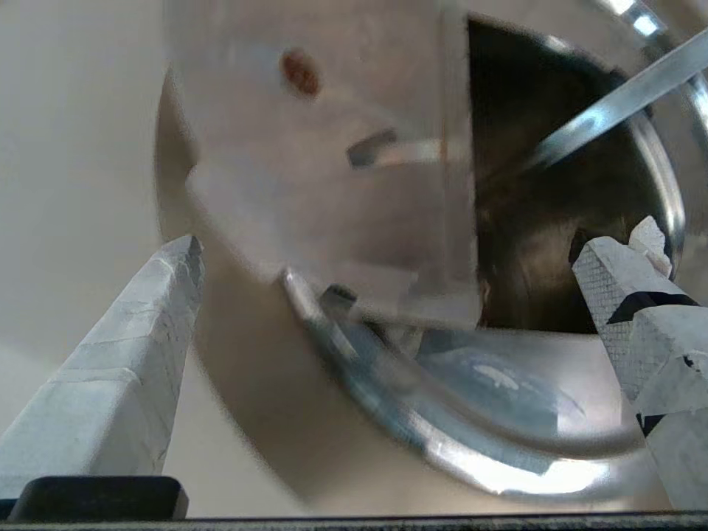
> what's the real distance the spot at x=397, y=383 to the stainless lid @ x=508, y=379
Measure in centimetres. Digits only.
4.6
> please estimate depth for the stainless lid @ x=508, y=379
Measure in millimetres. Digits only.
173
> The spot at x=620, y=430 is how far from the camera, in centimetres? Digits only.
17.7
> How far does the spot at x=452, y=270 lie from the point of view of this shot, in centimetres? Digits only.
17.4
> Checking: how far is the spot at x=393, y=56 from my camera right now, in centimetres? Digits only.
17.7
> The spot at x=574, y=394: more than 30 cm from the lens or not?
No.
